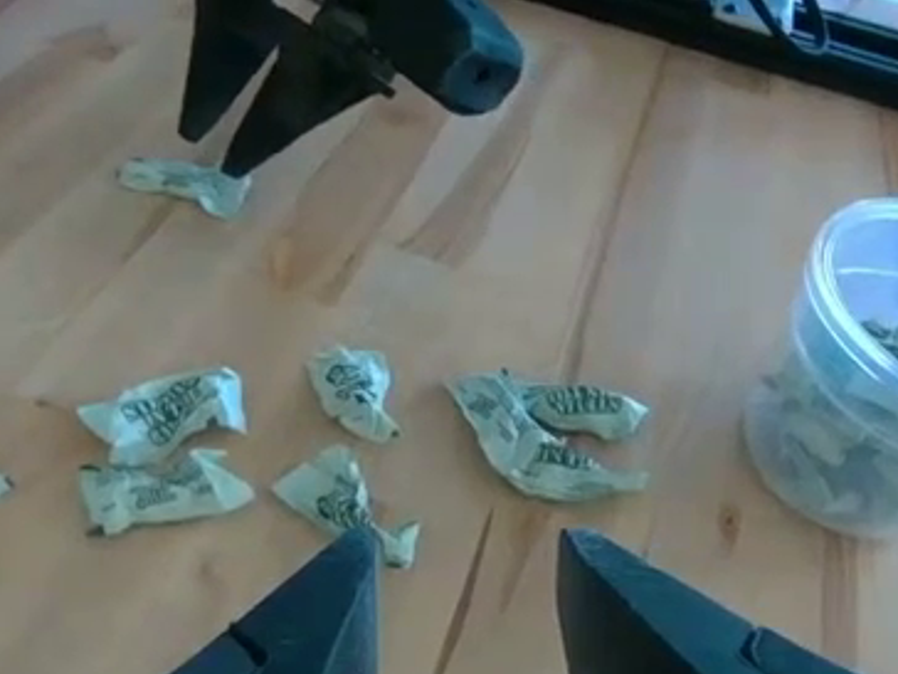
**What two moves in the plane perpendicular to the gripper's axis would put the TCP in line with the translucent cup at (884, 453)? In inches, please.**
Right 5.5 in and down 1.5 in

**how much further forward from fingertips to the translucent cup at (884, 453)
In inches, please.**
~5.5 in

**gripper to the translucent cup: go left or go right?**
Right

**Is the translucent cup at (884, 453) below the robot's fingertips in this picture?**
No

